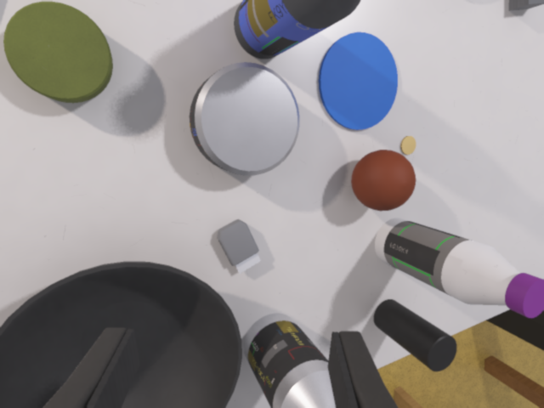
TCP to the plug along tool axis:
16.8 centimetres
TCP to the can seen at column 245, row 119 along tool axis:
16.6 centimetres
TCP to the bottle seen at column 458, row 267 along tool axis:
14.0 centimetres
TCP to the bottle seen at column 287, row 364 along tool axis:
10.6 centimetres
TCP to the ball along tool axis:
18.4 centimetres
TCP to the cylinder seen at column 58, row 52 along tool axis:
14.3 centimetres
jaws-to-coaster seen at column 358, row 81 translation:
right by 9.8 centimetres / up by 8.2 centimetres / forward by 24.5 centimetres
